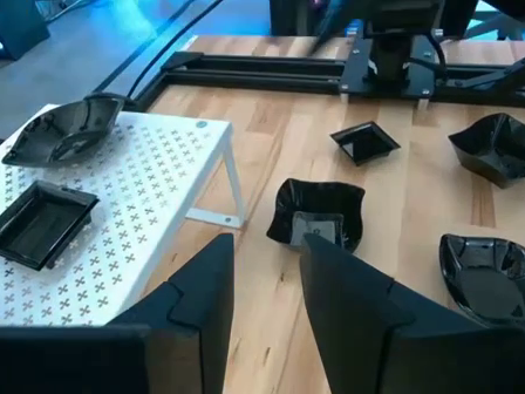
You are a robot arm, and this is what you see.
<question>Hey, is the small plate @ column 366, row 142 off to the right of your fingertips? (Y/N)</question>
<answer>Y</answer>
<question>To bring the black mini shaped plate @ column 502, row 283 to the small plate @ column 366, row 142, should the robot move it toward the left or the right side of the image?</question>
<answer>left</answer>
<question>With respect to the picture, does the small plate @ column 366, row 142 head down or up to reach the black mini shaped plate @ column 502, row 283?</question>
<answer>down</answer>
